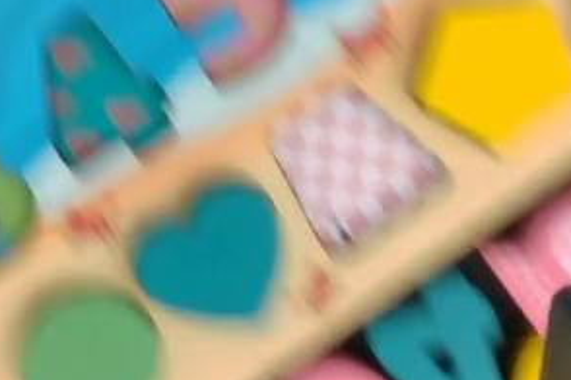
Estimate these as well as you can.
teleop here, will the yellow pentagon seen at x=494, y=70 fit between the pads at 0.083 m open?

yep

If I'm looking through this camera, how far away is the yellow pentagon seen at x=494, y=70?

271 mm

